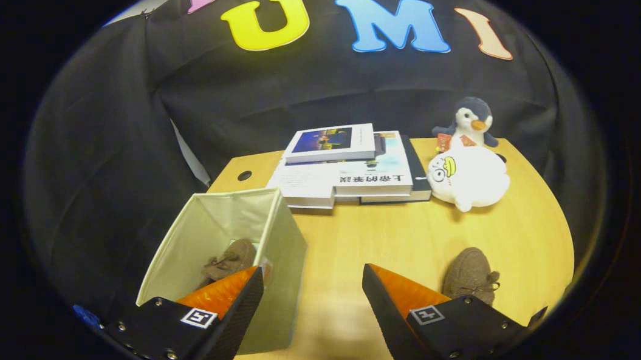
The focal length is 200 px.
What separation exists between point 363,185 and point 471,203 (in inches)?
9.36

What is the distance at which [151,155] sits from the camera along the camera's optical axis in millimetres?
610

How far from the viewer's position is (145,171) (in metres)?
0.578

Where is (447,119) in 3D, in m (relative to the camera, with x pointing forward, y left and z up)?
(0.634, -0.496, 0.278)

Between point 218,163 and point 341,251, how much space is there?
2.644 feet

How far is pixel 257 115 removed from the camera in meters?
0.723

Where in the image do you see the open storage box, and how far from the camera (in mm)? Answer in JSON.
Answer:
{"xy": [283, 269], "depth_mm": 250}

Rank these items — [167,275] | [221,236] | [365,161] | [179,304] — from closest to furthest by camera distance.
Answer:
[179,304] → [167,275] → [221,236] → [365,161]

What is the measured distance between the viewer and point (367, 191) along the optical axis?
400 millimetres

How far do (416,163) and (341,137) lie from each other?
0.210 metres

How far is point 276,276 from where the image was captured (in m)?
0.226

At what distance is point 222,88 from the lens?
0.645 metres

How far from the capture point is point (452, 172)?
0.346 metres

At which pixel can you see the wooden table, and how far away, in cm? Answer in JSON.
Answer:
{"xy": [398, 240], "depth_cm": 34.6}

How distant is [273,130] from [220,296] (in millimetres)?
754

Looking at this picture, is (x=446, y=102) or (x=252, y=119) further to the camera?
(x=252, y=119)

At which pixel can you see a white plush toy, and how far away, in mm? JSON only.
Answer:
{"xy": [465, 175], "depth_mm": 323}

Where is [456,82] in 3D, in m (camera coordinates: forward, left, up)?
(0.498, -0.483, 0.408)

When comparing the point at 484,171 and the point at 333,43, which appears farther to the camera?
the point at 333,43

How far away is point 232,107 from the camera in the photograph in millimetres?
700

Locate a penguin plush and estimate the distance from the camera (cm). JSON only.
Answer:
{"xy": [470, 122], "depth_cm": 35.4}
